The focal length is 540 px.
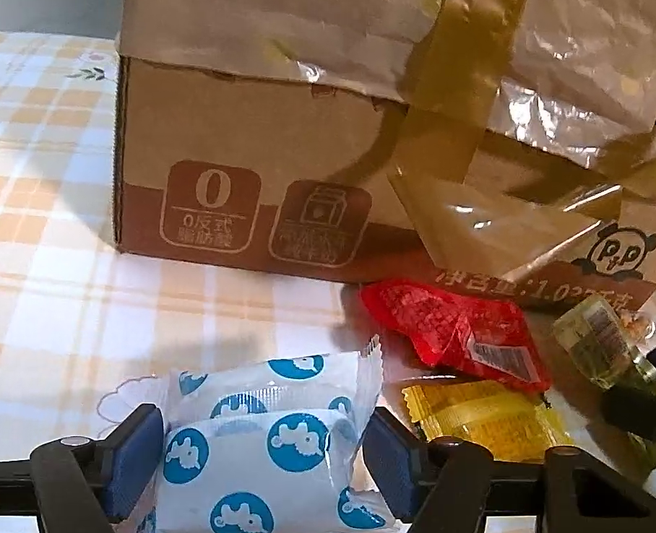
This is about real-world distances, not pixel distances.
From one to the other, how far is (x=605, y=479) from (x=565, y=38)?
146mm

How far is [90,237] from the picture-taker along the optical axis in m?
0.217

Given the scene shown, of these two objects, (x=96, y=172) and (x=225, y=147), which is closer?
(x=225, y=147)

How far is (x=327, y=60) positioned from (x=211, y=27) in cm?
3.8

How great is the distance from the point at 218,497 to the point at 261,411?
0.99 inches

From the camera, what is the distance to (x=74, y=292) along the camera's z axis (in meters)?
0.194

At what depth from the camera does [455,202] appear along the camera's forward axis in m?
0.167

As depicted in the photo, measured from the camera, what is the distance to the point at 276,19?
154 millimetres

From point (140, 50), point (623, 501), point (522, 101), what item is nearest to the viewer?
point (623, 501)

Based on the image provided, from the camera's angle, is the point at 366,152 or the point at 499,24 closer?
the point at 499,24

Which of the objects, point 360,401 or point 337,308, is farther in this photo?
point 337,308

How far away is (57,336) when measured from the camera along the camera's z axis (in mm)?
178

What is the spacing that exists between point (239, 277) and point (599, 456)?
0.596 feet

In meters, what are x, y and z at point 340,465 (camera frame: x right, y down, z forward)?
(0.004, 0.048, 0.126)

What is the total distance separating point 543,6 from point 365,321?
144 mm

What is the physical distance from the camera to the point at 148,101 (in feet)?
0.558

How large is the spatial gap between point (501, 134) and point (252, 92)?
89 millimetres

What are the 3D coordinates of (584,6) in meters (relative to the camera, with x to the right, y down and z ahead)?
(0.091, -0.089, 0.156)

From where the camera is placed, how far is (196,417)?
5.33 inches

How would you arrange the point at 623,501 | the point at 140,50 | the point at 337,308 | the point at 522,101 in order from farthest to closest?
the point at 337,308
the point at 522,101
the point at 140,50
the point at 623,501

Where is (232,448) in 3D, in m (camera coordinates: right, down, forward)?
(-0.023, 0.045, 0.126)

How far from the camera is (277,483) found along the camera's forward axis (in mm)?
122

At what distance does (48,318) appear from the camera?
0.597 feet
